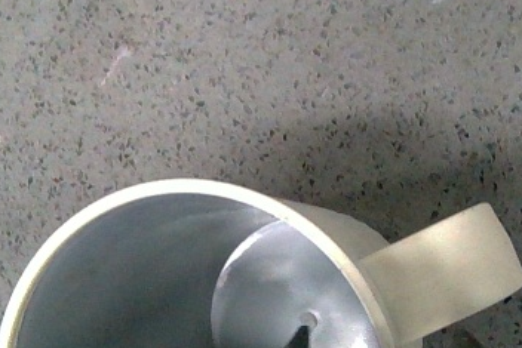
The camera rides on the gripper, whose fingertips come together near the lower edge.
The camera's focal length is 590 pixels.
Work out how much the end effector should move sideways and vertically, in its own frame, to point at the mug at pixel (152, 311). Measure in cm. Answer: left: 5.3cm / down: 3.4cm
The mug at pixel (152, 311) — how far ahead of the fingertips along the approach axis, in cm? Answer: 4.8cm
